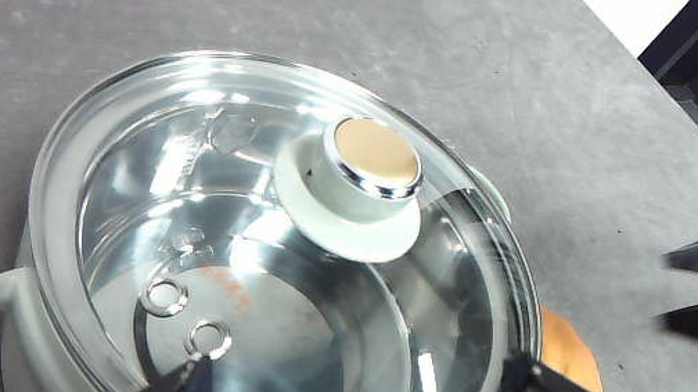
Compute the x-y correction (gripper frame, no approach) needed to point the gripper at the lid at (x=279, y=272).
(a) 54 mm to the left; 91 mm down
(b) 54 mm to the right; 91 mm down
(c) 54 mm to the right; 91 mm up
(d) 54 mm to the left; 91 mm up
(a)
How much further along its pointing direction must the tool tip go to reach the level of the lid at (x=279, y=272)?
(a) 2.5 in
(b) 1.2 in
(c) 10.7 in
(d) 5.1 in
(c)
